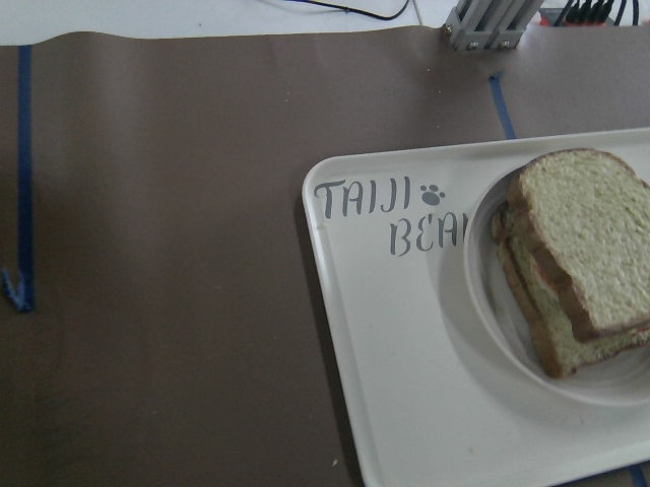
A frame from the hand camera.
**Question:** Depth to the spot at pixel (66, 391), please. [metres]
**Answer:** 0.322 meters

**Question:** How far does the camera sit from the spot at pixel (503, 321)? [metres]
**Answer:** 0.362 meters

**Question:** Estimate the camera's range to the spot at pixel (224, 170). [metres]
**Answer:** 0.388 meters

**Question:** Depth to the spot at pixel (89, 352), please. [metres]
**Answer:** 0.332 meters

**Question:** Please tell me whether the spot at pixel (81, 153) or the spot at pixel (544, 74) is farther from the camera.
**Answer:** the spot at pixel (544, 74)

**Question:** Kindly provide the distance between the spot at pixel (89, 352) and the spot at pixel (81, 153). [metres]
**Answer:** 0.160 meters

